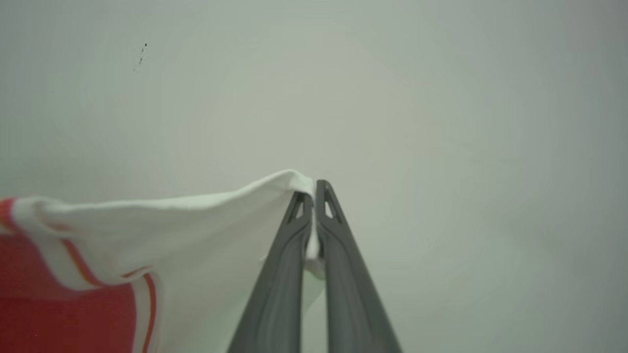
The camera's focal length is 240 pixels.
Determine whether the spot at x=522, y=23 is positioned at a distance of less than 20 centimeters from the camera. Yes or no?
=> No.
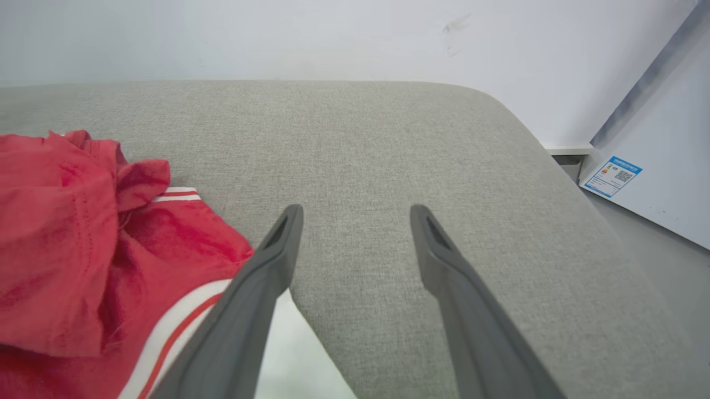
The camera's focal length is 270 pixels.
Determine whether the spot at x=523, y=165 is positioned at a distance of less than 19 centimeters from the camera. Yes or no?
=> No.
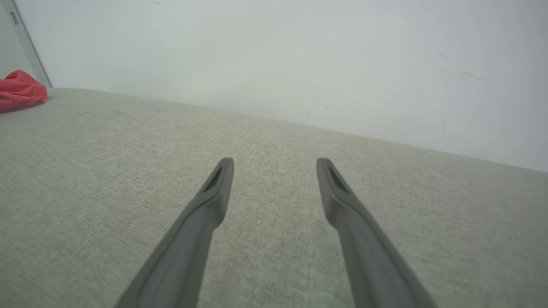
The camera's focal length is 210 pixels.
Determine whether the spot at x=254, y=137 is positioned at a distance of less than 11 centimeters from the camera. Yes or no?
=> No.
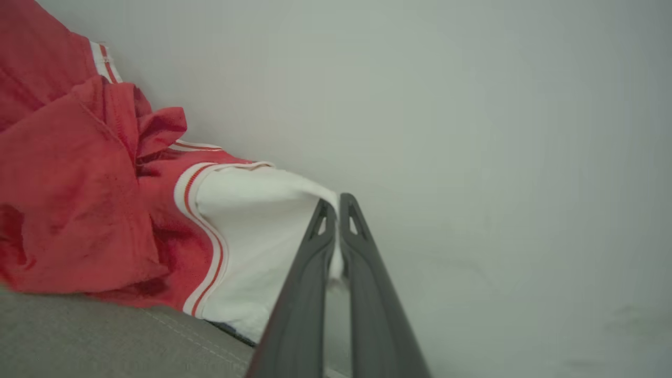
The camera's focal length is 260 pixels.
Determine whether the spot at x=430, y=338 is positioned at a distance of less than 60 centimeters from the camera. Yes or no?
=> Yes.
